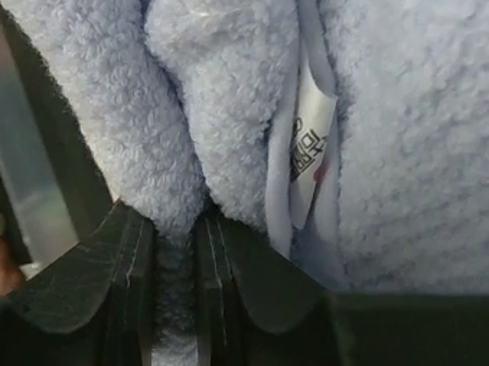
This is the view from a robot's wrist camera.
Straight-line range from the fingertips to the small white tag at <309, 147>: 0.056 meters.
